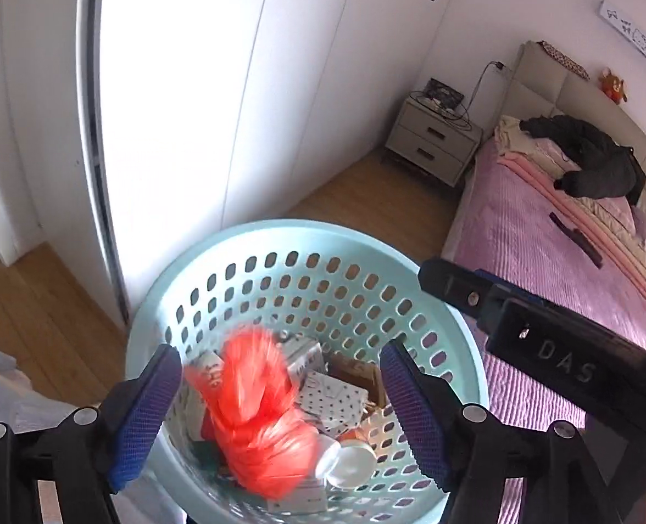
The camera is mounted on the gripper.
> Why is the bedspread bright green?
The bedspread isn't green; it is a pinkish purple.
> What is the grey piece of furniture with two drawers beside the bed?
It is a nightstand.
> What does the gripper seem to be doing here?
It seems to be picking rubbish out of a basket or dropping it in.
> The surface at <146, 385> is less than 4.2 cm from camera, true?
no
